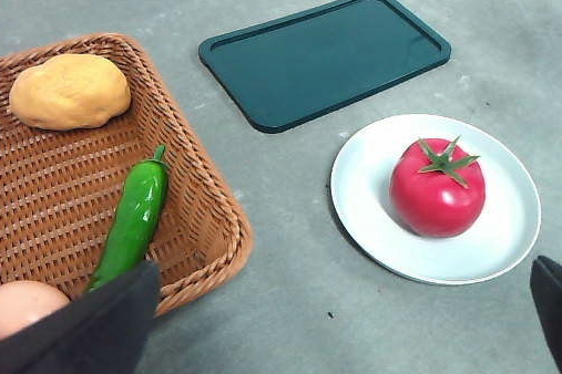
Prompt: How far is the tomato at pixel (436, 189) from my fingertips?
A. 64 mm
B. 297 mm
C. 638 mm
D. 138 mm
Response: B

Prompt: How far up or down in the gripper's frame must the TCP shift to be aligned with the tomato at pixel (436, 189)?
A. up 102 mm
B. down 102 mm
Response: B

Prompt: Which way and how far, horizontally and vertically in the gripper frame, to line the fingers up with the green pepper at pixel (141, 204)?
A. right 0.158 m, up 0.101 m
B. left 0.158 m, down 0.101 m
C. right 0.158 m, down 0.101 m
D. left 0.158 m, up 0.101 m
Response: B

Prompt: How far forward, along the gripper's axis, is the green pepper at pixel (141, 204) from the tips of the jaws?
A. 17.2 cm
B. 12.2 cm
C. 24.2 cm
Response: C

